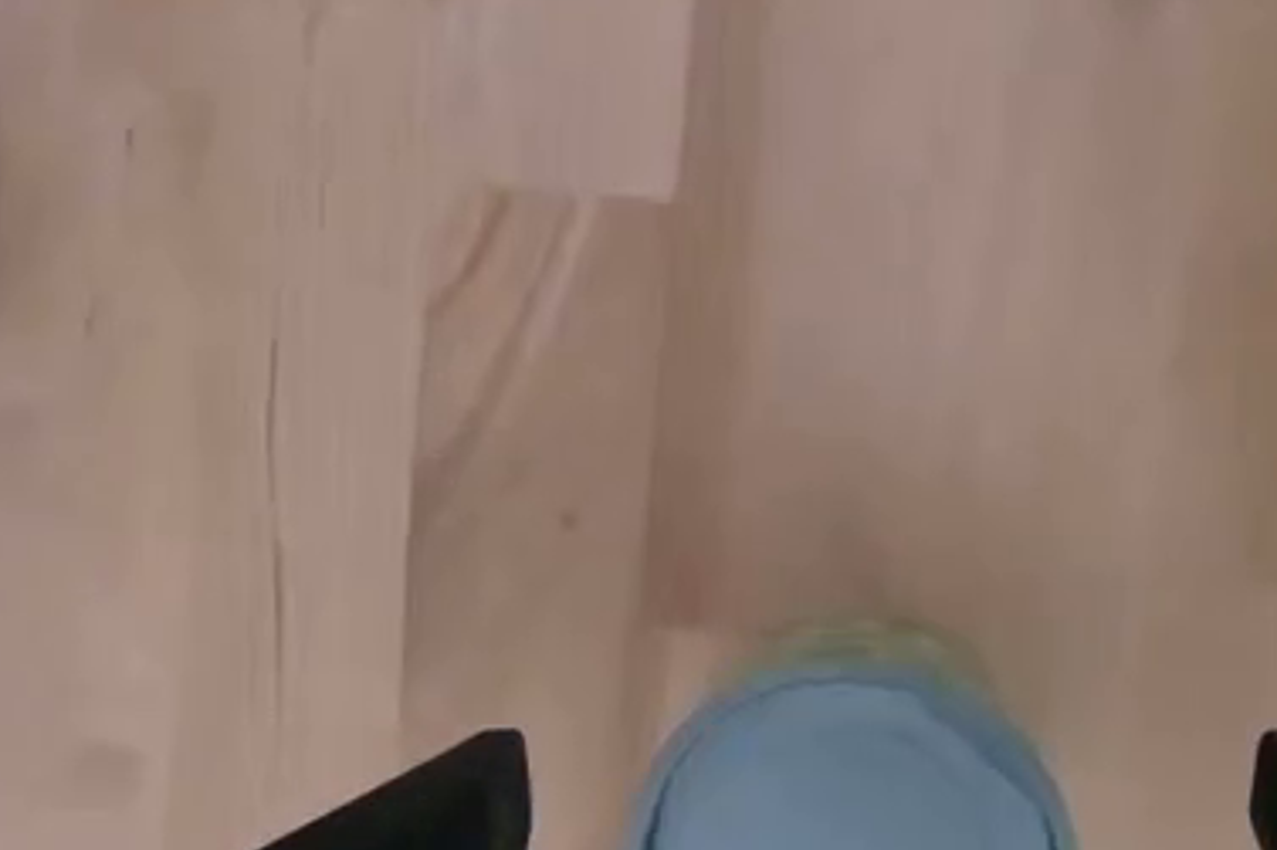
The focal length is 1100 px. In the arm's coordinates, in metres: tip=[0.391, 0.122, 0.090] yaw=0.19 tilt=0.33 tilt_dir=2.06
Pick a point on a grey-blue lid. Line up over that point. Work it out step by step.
Grey-blue lid: pixel (855, 848)
Going straight down, the gripper lands at: (914, 701)
Gap right in the picture ≈ -0.008 m
Gap up in the picture ≈ -0.021 m
Picture right, in the arm's axes = (cos(yaw), sin(yaw)) = (cos(0.19), sin(0.19)) = (0.982, 0.189)
Picture up, in the arm's axes = (-sin(yaw), cos(yaw)) = (-0.189, 0.982)
Move = gap right × picture right + gap up × picture up = -0.008 × (0.982, 0.189) + (-0.021) × (-0.189, 0.982) = (-0.004, -0.022) m
Target = tip + move = (0.391, 0.122) + (-0.004, -0.022) = (0.387, 0.100) m
Distance to move = √((-0.004)² + (-0.022)²) = 0.022 m
Lined up to begin with (within 0.02 m)? 0.022 ≥ 0.02, so no
